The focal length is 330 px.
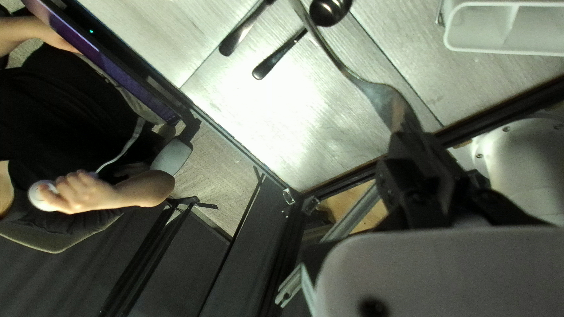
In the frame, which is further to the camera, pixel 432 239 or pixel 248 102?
pixel 248 102

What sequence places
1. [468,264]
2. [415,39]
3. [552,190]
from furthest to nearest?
[415,39] → [552,190] → [468,264]

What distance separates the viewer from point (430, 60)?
1.382 feet

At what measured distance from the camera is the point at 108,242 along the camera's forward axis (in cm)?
218.4

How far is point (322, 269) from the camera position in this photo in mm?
81

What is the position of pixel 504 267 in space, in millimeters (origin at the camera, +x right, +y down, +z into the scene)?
(50, 24, 74)

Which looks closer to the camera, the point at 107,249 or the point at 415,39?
the point at 415,39

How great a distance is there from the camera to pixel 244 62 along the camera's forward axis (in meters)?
0.50

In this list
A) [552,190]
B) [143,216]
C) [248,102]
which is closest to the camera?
[552,190]

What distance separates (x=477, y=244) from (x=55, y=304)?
2.56 m

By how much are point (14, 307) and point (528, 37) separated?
2.57 meters

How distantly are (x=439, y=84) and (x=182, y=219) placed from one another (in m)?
2.29

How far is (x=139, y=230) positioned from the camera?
2316 mm

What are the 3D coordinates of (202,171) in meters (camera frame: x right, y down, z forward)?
(-0.529, 0.088, 2.190)

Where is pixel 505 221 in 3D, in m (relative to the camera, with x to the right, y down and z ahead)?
(0.071, 0.020, 0.106)

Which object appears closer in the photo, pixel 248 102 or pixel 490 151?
pixel 490 151

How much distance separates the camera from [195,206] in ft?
8.14

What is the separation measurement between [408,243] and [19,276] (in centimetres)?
253.6

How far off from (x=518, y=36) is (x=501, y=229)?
0.28 m

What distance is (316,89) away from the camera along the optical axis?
0.50m

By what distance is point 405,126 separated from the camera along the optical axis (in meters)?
0.15

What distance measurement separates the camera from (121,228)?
7.409ft

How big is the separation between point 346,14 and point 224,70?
20.7 cm
